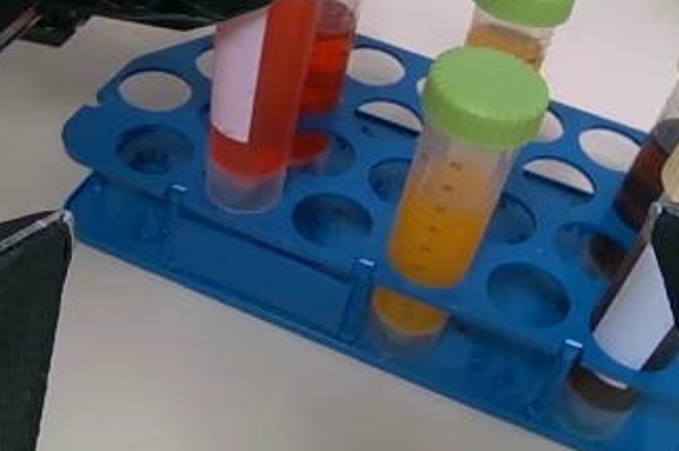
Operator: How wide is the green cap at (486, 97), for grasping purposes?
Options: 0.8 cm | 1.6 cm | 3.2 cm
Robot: 3.2 cm
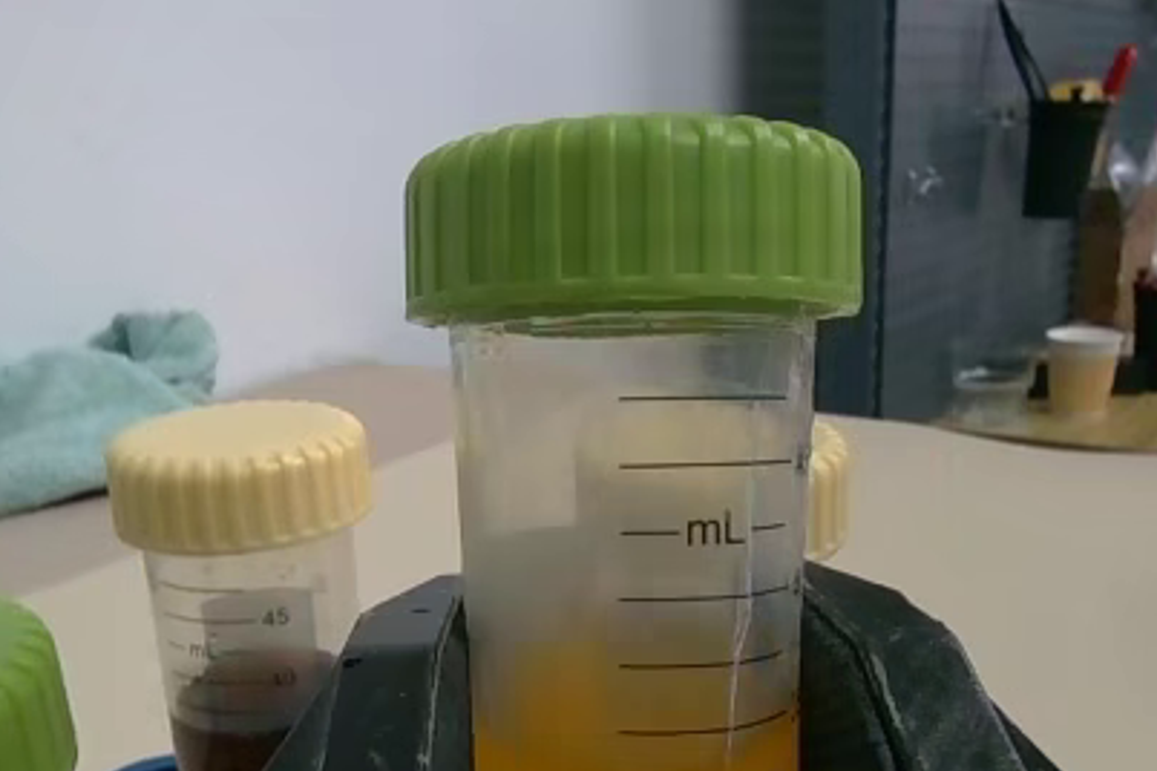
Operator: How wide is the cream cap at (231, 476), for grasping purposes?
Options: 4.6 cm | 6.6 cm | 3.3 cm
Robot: 3.3 cm
